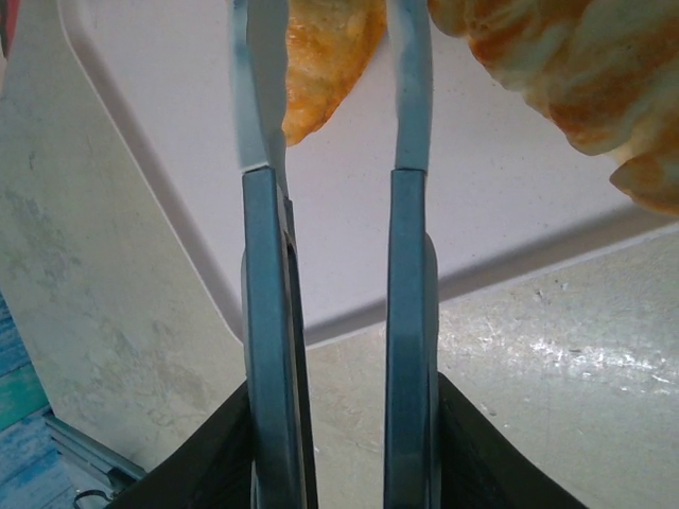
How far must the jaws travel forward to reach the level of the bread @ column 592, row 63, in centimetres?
Close to 3.8 centimetres.
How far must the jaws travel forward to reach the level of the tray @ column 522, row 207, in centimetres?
Close to 7.9 centimetres.
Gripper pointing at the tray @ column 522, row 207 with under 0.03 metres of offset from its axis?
No
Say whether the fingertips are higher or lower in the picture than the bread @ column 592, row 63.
The fingertips are lower in the picture.
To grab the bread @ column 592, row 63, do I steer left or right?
Right, that's it.
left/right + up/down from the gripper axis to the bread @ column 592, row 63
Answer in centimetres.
You'd move 5.8 centimetres to the right and 6.8 centimetres up.
